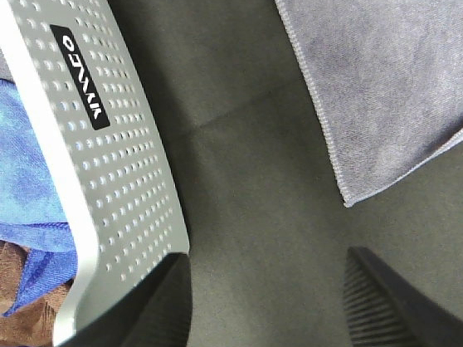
The lateral offset of the brown cloth seen at (28, 327) from the gripper fingertips is 165 millimeters left.
Measured against the claw, the blue cloth seen at (34, 223) lies left.
The remaining forward travel before the fingers are even with the brown cloth seen at (28, 327) is 136 millimeters.
